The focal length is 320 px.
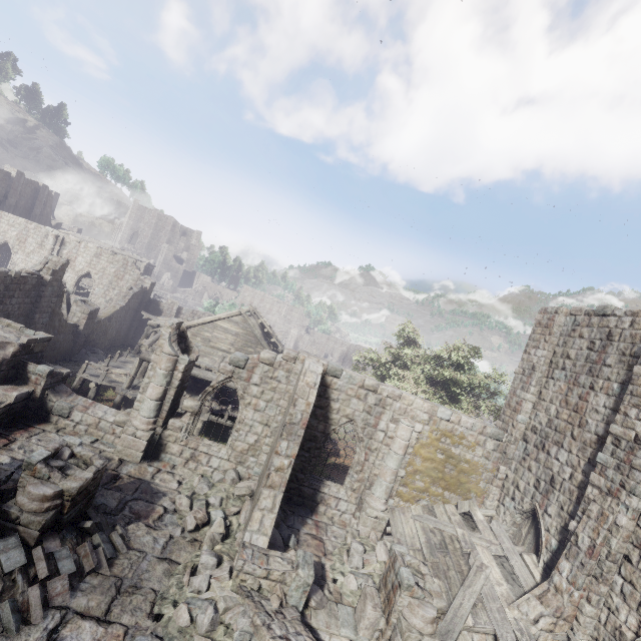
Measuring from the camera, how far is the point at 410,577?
862 centimetres

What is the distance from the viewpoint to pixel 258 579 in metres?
8.47

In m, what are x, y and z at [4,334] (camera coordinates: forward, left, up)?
(12.30, 12.13, -0.52)

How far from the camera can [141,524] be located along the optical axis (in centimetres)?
966

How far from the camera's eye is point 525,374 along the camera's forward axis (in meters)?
14.5

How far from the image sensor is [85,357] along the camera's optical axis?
26328mm

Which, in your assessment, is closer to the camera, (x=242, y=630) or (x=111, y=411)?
(x=242, y=630)

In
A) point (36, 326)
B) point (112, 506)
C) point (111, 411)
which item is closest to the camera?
point (112, 506)

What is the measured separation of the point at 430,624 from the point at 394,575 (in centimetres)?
127

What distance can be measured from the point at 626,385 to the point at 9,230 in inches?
1935

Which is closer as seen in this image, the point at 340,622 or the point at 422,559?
the point at 340,622

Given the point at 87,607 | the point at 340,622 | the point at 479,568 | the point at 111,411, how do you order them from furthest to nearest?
the point at 111,411, the point at 479,568, the point at 340,622, the point at 87,607

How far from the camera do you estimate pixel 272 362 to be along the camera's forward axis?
518 inches

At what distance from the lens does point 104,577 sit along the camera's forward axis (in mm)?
7773

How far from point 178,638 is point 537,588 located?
1024 centimetres

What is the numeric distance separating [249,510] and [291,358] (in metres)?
5.60

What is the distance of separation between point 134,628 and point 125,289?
3432 centimetres

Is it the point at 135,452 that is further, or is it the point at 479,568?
the point at 135,452

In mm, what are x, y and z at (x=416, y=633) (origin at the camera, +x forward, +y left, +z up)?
(8047, -2401, -7858)

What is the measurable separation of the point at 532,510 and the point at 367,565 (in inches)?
265

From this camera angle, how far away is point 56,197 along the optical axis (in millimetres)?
51312

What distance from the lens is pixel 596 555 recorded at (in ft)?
30.1

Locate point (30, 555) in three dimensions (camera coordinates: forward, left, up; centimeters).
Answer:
(712, 644, -522)
